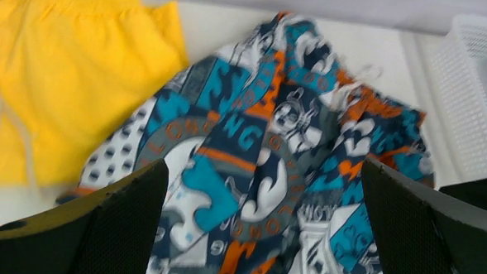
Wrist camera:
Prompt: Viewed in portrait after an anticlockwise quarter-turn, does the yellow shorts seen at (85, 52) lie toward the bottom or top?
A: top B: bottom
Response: B: bottom

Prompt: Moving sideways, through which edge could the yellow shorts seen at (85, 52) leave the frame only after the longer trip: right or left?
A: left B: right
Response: B: right

